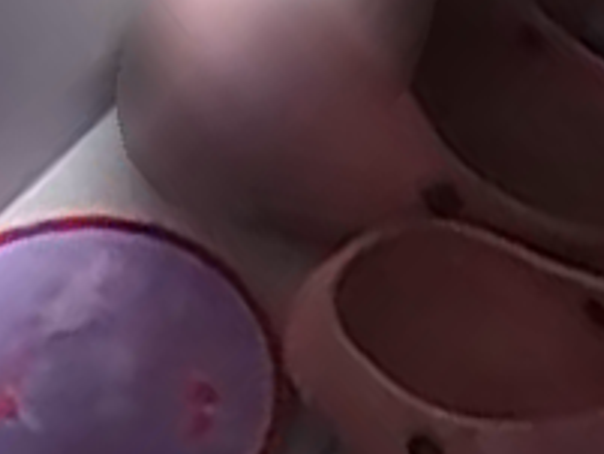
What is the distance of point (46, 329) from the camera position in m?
0.81

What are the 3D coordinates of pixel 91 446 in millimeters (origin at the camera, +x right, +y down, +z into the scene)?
(-84, 87, 785)

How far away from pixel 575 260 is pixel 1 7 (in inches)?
11.53

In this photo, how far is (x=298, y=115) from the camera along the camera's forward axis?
812mm

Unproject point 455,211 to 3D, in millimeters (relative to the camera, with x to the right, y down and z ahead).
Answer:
(59, -6, 771)

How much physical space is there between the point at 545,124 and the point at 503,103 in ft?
0.06

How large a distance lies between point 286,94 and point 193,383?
12.5 cm

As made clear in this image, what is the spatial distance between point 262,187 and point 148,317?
71 millimetres

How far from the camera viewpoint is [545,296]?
744 mm

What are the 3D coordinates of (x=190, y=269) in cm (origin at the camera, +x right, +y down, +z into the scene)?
(-4.6, 1.8, 82.6)

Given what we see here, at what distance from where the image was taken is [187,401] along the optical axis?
78.8cm

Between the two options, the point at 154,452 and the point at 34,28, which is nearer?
the point at 154,452

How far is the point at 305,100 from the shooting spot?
0.81 metres

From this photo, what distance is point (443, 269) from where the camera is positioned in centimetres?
76.7

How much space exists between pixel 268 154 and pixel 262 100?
2.3 centimetres

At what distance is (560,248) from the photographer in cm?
74.7

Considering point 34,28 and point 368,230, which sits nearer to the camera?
point 368,230

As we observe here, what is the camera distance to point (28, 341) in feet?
2.66

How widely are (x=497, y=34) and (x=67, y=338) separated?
0.700ft

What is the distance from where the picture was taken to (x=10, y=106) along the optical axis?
875 millimetres
